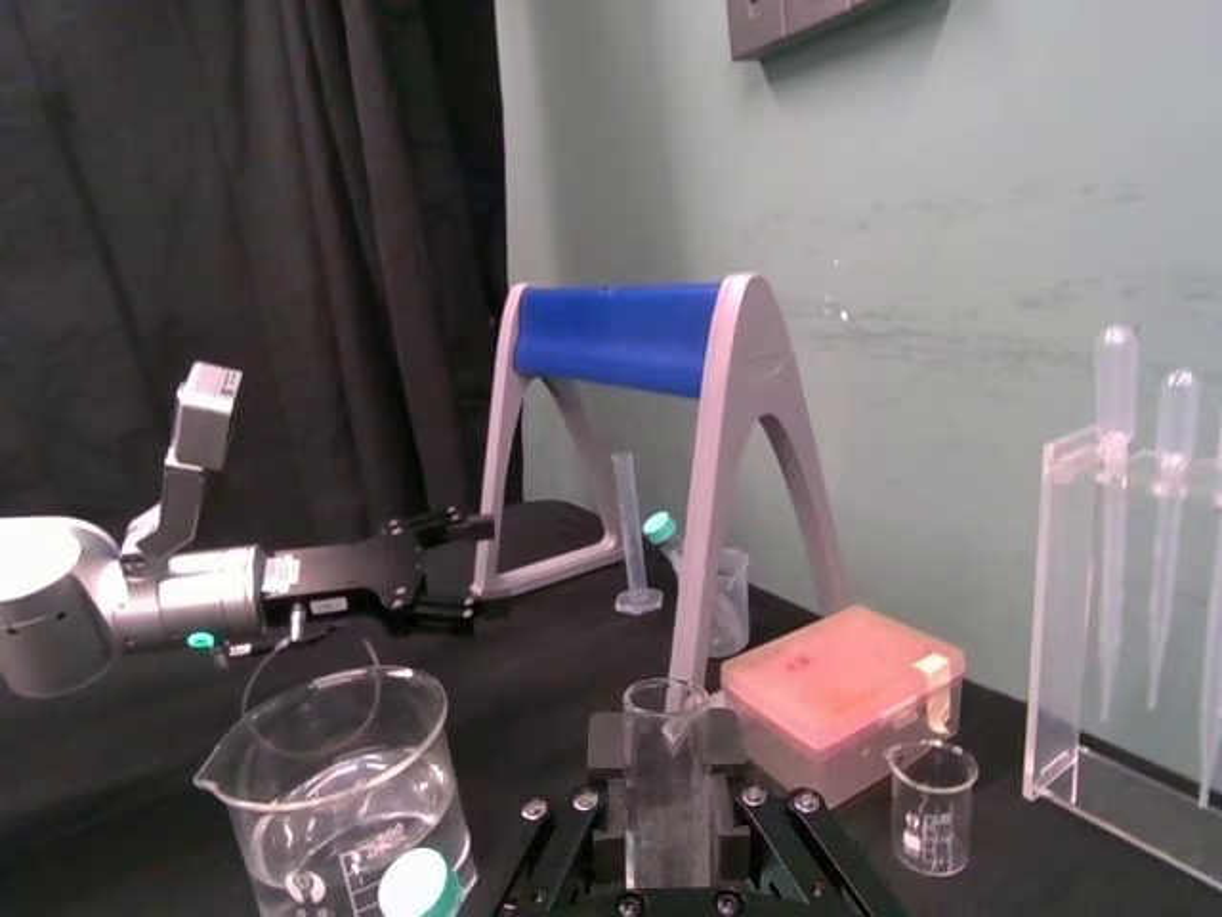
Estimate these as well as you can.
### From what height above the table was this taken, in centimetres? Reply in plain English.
The camera is at 29.5 cm.

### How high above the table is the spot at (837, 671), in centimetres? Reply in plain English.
It's 5.3 cm up.

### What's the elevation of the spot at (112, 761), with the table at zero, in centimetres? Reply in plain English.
Its height is 0.0 cm.

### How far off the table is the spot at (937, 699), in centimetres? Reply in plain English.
It's 3.3 cm up.

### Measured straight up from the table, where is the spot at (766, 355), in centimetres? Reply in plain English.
Its height is 22.6 cm.

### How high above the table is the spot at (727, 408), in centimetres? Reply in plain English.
It's 20.2 cm up.

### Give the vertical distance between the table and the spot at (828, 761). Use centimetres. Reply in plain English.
Its height is 3.2 cm.

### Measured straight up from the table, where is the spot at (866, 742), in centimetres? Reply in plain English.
Its height is 3.2 cm.

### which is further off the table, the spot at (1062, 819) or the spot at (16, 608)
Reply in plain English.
It's the spot at (16, 608).

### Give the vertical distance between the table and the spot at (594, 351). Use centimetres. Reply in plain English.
Its height is 22.5 cm.

